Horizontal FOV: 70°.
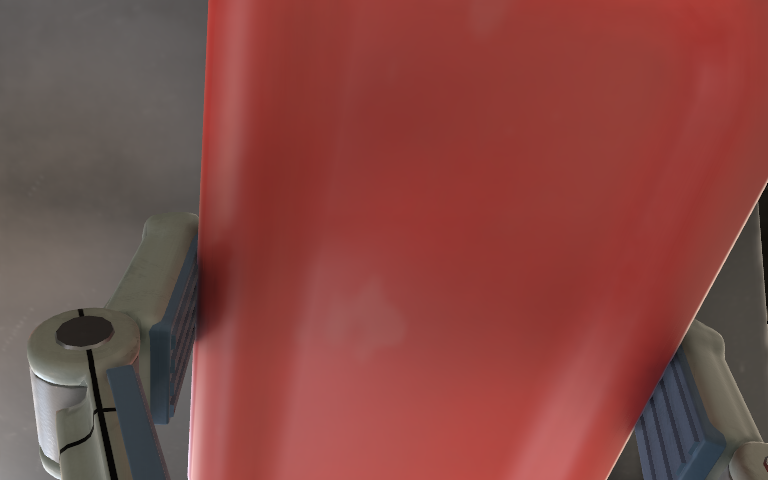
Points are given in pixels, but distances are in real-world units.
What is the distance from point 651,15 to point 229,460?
0.413 feet

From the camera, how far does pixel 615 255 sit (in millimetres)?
105

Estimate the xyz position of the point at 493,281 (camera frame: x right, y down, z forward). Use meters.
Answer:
(0.022, 0.008, 0.109)

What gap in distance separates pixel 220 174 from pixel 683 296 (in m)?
0.088

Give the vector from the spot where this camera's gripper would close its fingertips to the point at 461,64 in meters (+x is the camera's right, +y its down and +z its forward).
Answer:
(0.003, -0.046, -0.034)

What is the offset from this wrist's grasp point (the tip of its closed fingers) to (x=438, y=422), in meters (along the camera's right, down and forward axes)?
(0.003, 0.024, 0.001)

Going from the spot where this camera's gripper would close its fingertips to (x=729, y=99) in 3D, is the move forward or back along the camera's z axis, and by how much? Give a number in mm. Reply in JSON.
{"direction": "back", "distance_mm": 38}

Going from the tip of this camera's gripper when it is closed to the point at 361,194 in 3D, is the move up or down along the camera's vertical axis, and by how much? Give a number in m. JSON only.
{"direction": "up", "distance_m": 0.026}

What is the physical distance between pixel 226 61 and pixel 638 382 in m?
0.100

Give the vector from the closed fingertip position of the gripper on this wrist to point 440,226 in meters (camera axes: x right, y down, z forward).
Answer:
(0.001, -0.020, -0.021)

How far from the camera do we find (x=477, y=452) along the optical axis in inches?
5.10

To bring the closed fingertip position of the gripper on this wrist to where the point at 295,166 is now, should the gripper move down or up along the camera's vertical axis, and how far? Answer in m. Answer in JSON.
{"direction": "up", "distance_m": 0.031}

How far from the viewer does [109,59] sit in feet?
0.520

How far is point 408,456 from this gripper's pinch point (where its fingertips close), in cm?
3.5

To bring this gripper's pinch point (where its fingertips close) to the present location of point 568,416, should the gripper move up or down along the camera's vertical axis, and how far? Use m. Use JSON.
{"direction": "down", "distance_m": 0.021}

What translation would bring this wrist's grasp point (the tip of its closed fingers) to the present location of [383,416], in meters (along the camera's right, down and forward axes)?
(-0.010, 0.023, 0.001)

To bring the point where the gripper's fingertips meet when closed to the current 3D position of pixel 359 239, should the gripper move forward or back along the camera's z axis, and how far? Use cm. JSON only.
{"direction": "back", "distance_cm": 1.9}

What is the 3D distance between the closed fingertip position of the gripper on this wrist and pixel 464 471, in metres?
0.040

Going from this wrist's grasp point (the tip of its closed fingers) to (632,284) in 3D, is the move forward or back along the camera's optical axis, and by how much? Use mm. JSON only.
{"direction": "back", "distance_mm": 21}

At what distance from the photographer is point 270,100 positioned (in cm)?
9.2
